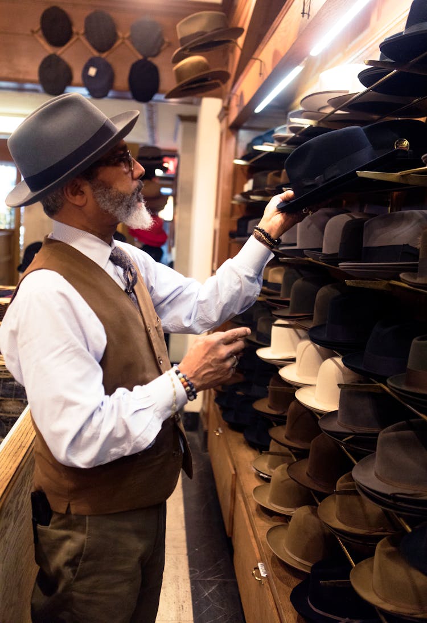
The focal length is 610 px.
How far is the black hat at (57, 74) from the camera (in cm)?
468.4
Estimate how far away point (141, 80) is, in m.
4.71
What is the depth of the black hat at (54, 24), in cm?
461.3
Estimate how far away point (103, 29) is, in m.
4.64
